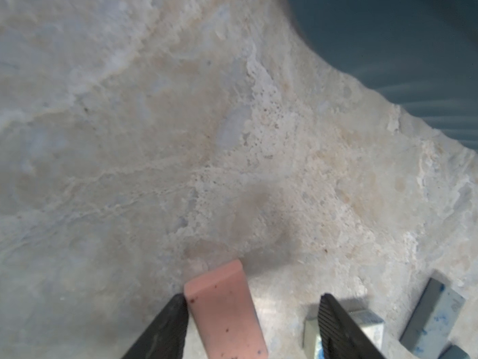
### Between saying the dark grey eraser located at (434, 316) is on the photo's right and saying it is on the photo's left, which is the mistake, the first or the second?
the second

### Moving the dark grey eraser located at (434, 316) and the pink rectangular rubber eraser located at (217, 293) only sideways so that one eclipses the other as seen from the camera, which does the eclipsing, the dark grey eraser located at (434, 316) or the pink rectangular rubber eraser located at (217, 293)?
the pink rectangular rubber eraser

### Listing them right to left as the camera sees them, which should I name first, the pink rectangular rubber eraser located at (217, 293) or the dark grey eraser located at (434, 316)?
the dark grey eraser

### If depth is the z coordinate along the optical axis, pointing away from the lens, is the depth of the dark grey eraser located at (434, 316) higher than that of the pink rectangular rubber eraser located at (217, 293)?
yes

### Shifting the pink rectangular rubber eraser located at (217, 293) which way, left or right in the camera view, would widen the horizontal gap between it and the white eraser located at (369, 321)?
left

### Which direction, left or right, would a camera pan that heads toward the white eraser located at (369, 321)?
right

